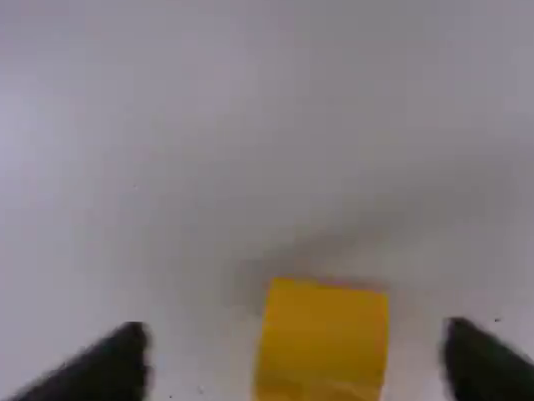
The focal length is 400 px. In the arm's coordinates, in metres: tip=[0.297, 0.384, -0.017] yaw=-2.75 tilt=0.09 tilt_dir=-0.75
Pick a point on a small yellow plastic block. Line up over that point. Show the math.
Small yellow plastic block: at (320, 339)
Spot straight below the gripper: (298, 342)
Offset right in the image ≈ 0.005 m
Offset up in the image ≈ 0.002 m
Image right, in the arm's axes = (cos(yaw), sin(yaw)) = (cos(-2.75), sin(-2.75)) = (-0.924, -0.382)
Image up, in the arm's axes = (-sin(yaw), cos(yaw)) = (0.382, -0.924)
Move = offset right · image right + offset up · image up = 0.005 · (-0.924, -0.382) + 0.002 · (0.382, -0.924) = (-0.004, -0.004) m
Goal = tip + move = (0.297, 0.384) + (-0.004, -0.004) = (0.293, 0.380) m
Length of the move = √((-0.004)² + (-0.004)²) = 0.006 m
Lined up before moving (within 0.02 m)? 0.006 < 0.02, so yes
